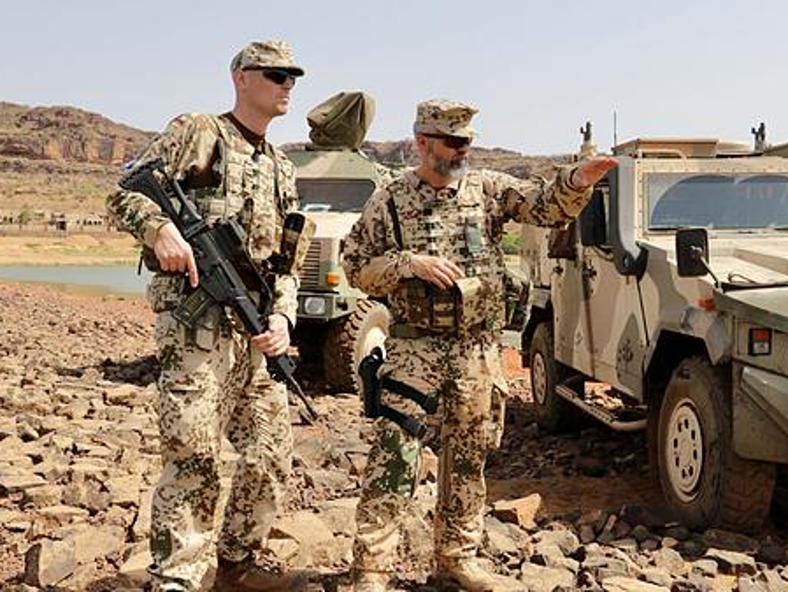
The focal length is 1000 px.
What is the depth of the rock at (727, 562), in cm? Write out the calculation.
Edge pixels: (703, 557), (757, 567)
Actual span ≈ 22.8 cm
Span in the image = √((757 - 703)² + (567 - 557)²) = 55 px
Depth = focal length × actual span / span in the image = 1000 × 22.8 / 55 = 414.5 cm
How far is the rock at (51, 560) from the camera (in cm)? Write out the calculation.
Edge pixels: (24, 563), (78, 563)
Actual span ≈ 20.5 cm
Span in the image = 78 - 24 = 54 px
Depth = focal length × actual span / span in the image = 1000 × 20.5 / 54 = 379.6 cm
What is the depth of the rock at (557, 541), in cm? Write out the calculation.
Edge pixels: (534, 536), (580, 545)
Actual span ≈ 20.8 cm
Span in the image = √((580 - 534)² + (545 - 536)²) = 47 px
Depth = focal length × actual span / span in the image = 1000 × 20.8 / 47 = 442.6 cm
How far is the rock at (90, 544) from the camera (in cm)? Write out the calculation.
Edge pixels: (62, 539), (125, 538)
Actual span ≈ 25.8 cm
Span in the image = √((125 - 62)² + (539 - 538)²) = 63 px
Depth = focal length × actual span / span in the image = 1000 × 25.8 / 63 = 409.5 cm
